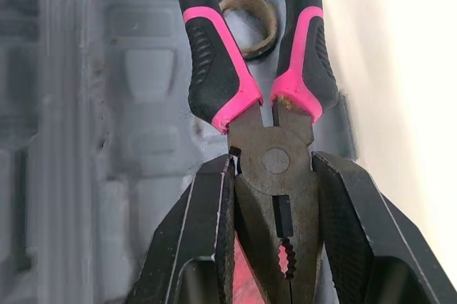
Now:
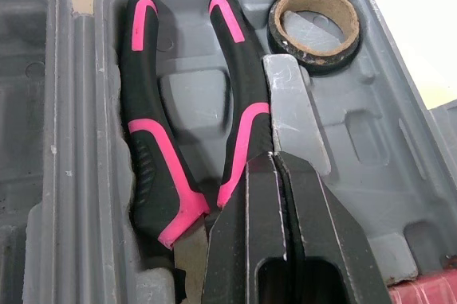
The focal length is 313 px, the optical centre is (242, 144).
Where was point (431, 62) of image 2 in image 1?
hidden
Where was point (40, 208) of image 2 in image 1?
[38, 137]
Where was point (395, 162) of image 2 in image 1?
hidden
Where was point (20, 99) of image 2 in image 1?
[17, 56]
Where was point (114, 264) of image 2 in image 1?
[89, 175]
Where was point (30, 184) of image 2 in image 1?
[28, 120]
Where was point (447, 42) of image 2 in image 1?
[342, 47]
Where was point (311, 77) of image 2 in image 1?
hidden
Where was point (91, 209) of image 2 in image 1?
[74, 141]
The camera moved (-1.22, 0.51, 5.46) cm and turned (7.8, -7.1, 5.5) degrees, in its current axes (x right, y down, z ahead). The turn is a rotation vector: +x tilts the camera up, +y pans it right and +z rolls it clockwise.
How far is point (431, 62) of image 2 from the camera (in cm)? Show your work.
Same point in image 1: hidden, so can't triangulate
Estimated depth ≈ 14.0 cm
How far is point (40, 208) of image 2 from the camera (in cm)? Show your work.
Same point in image 1: (38, 137)
Lens distortion: small
Corrected for the turn = (38, 137) rotated by (-7.8, 7.1, -5.5) degrees = (90, 195)
Parallax in x = 90 - 40 = 50 px
Pixels from centre = 90 - 242 = -152 px
Depth = (focal length × move right - pixels from centre × move ahead) / parallax = (313 × (-1.22) - (-152) × 5.46) / 50 = (-381.86 - (-829.92)) / 50 = 448.06 / 50 = 9.0 cm
